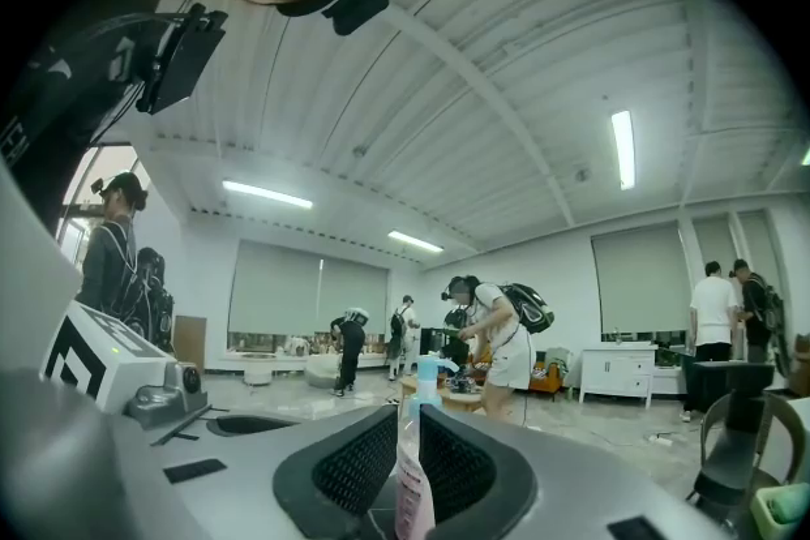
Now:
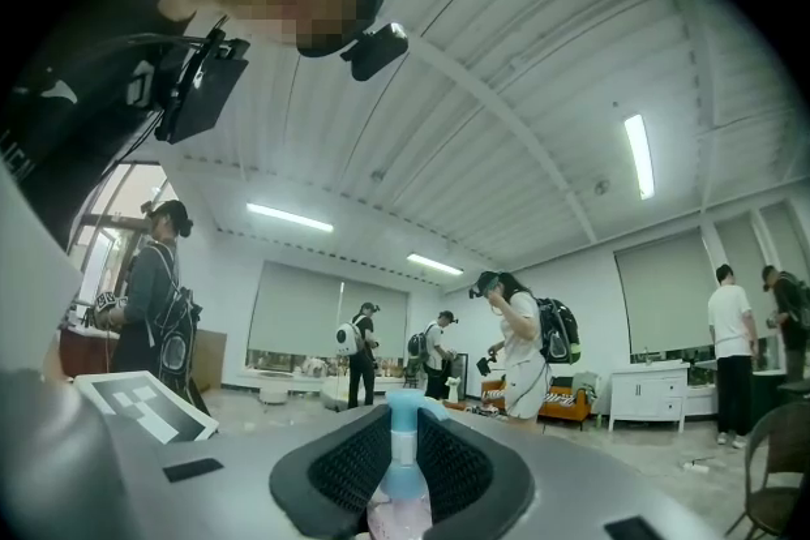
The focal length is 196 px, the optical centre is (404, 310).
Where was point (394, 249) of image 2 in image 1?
[375, 226]
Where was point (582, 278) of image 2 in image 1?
[558, 260]
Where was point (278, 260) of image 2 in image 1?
[255, 238]
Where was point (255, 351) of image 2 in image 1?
[235, 333]
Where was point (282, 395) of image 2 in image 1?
[266, 376]
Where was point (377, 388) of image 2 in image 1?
[360, 364]
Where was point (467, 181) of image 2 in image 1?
[450, 161]
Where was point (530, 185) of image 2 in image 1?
[512, 168]
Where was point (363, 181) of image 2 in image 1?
[344, 157]
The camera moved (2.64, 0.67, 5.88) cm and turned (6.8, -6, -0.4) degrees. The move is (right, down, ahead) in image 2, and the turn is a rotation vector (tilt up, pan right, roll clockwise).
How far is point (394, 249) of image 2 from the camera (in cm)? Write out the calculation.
Match in image 1: (375, 226)
Lens distortion: small
With the camera's turn undone = (375, 226) rotated by (-6.8, 6, 0.4) degrees = (397, 253)
Shift in y = 253 - 249 = 4 px, too small to triangulate
Depth by eye ≈ 366.0 cm
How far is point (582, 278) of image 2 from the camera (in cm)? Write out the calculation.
Match in image 1: (558, 260)
Lens distortion: too large to triangulate
Depth by eye ≈ 255.6 cm
